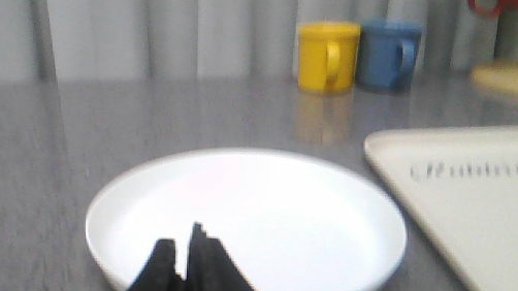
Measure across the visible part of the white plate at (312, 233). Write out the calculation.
Physical span ≈ 18.0 cm
Edges: (94, 198), (398, 263)
Span in pixels = √((398 − 94)² + (263 − 198)²) = 311 px
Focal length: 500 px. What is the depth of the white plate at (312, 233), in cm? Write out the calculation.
Depth = focal length × physical span ÷ span in pixels = 500 × 18.0 ÷ 311 = 28.9 cm
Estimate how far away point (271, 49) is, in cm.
72.0
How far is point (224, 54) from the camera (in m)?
0.710
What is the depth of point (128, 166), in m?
0.436
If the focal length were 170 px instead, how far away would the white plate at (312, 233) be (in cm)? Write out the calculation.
Depth = focal length × physical span ÷ span in pixels = 170 × 18.0 ÷ 311 = 9.8 cm
